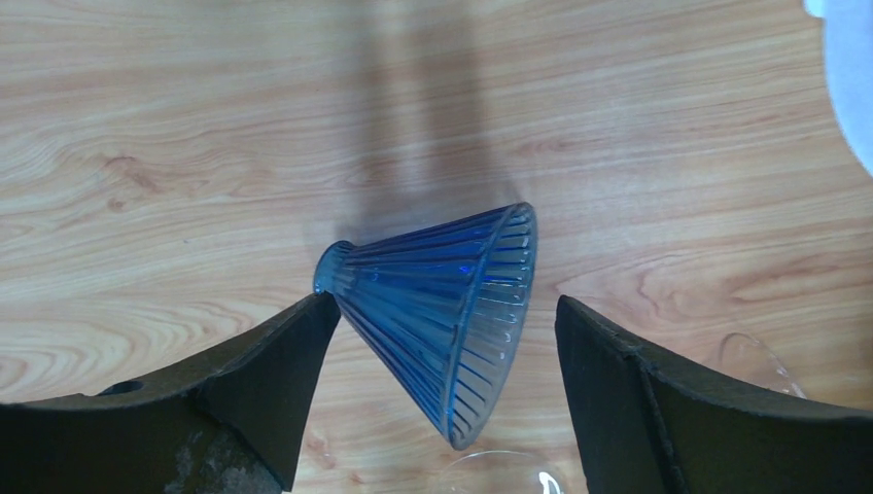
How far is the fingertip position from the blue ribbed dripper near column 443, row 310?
0.017 m
